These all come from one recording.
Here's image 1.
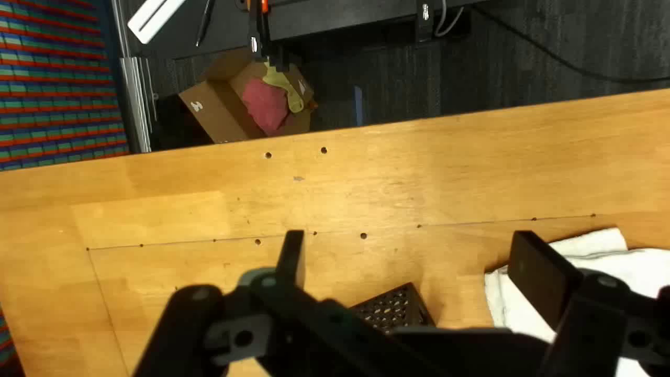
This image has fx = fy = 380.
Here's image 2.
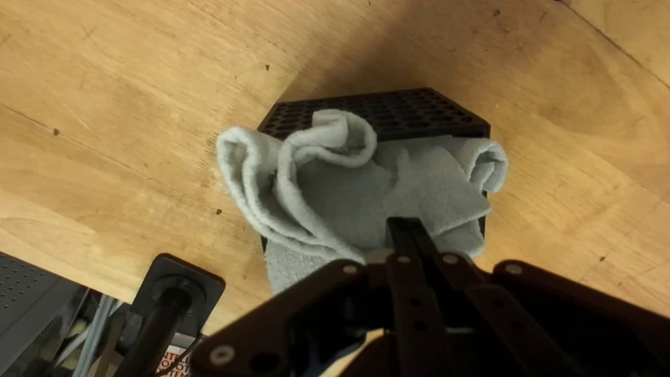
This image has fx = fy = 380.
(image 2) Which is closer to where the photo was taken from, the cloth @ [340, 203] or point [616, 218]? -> the cloth @ [340, 203]
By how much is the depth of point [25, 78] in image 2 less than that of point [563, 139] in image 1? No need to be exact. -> 15 centimetres
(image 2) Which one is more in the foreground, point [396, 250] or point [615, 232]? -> point [396, 250]
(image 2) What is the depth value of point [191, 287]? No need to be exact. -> 39 centimetres
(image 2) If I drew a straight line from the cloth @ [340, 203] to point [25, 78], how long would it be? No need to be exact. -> 31 centimetres
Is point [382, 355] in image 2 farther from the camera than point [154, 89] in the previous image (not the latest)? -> no
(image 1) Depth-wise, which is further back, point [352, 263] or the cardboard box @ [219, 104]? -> the cardboard box @ [219, 104]
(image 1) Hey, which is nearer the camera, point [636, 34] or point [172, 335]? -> point [172, 335]
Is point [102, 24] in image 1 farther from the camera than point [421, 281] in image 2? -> yes
